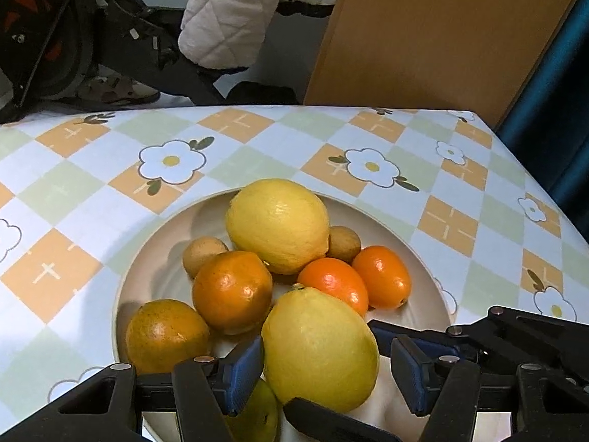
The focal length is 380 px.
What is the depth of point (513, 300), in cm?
29.2
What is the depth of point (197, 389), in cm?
8.6
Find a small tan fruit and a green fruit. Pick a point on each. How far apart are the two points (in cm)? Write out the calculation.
Small tan fruit: at (201, 249), depth ≈ 21.0 cm
Green fruit: at (254, 428), depth ≈ 14.4 cm
Difference across the image ≈ 8.6 cm
Depth difference = 21.0 - 14.4 = 6.6 cm
Distance = √(difference across the image² + depth difference²) = √(8.6² + 6.6²) = 10.8 cm
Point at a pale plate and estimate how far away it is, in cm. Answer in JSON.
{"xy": [156, 274], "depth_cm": 20.6}
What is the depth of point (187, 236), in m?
0.227
